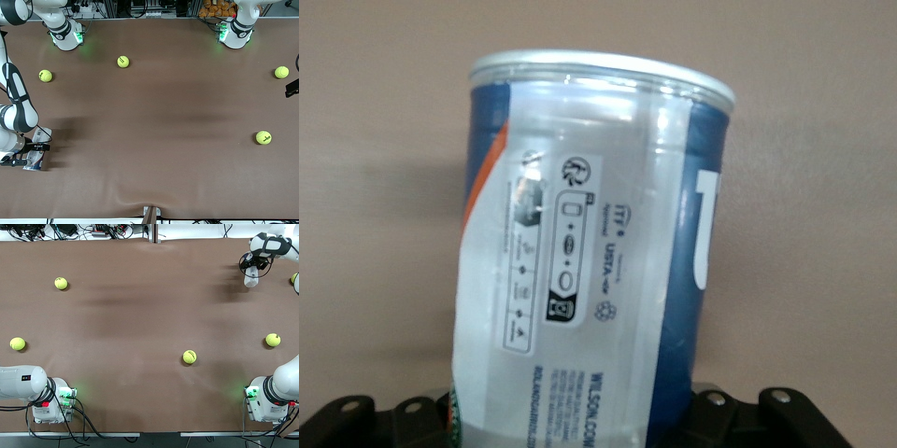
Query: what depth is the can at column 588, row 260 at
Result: 7.8 cm.
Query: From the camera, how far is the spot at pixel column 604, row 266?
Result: Close to 7.8 cm.
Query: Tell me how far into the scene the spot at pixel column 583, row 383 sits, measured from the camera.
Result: 7.9 cm, roughly.
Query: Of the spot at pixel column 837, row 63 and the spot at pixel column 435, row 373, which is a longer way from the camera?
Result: Probably the spot at pixel column 435, row 373.
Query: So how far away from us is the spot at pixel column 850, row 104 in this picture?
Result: Its depth is about 16.5 cm.
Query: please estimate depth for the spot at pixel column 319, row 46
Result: 18.2 cm or so.
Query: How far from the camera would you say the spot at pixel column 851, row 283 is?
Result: It's 17.6 cm away.
